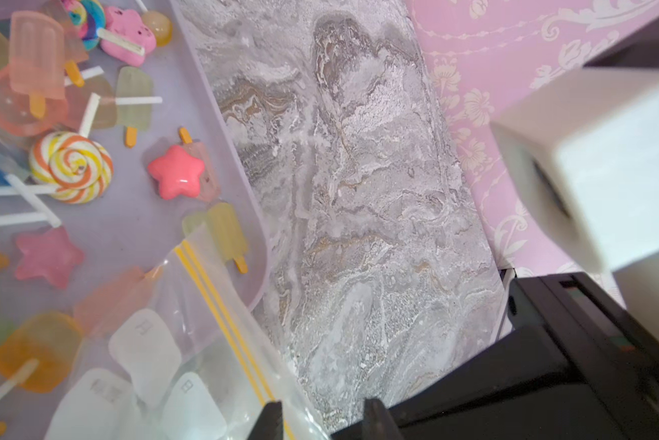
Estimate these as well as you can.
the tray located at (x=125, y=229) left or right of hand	left
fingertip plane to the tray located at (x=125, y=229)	6.5 cm
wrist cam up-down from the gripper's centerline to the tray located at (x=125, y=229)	2.1 cm up
